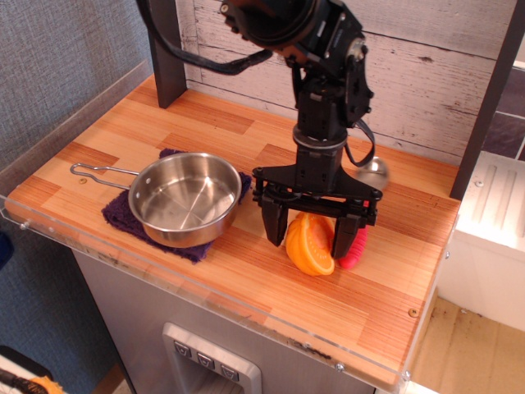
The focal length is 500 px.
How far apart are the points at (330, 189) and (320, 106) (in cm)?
7.0
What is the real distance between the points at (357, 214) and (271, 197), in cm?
6.9
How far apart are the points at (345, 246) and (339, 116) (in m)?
0.114
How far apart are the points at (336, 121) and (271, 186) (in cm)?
8.6
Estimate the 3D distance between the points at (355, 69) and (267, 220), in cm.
14.9
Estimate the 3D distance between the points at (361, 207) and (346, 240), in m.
0.032
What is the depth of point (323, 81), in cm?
34.9
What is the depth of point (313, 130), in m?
0.349
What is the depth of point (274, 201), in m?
0.397
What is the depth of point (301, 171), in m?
0.373
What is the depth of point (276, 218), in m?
0.406
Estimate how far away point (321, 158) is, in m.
0.360
